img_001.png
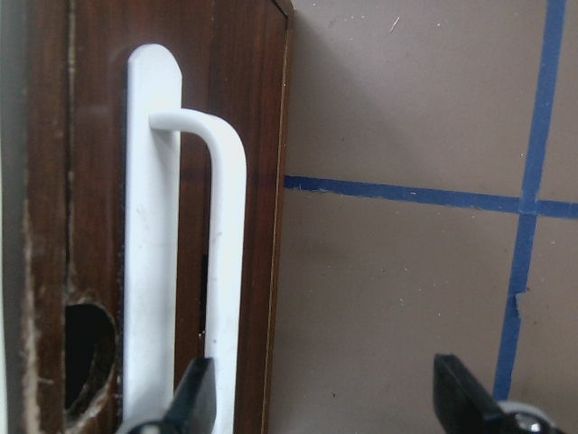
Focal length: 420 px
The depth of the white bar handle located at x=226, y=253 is 140 millimetres.
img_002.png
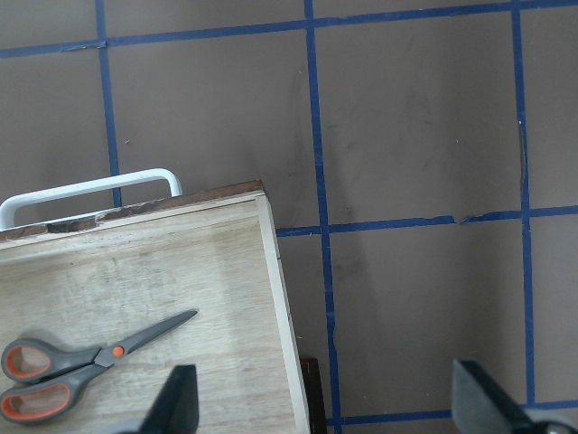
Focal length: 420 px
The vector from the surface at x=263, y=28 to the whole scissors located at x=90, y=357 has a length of 388 millimetres.
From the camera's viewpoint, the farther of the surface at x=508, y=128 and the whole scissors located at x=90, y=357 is the surface at x=508, y=128.
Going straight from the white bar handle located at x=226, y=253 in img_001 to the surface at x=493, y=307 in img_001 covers 203 millimetres.
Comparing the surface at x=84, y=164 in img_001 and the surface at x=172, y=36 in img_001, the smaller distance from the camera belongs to the surface at x=84, y=164 in img_001.
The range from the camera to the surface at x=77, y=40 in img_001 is 114 millimetres.
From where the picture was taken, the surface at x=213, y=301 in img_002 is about 395 millimetres away.
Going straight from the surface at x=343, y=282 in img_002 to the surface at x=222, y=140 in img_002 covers 220 millimetres.
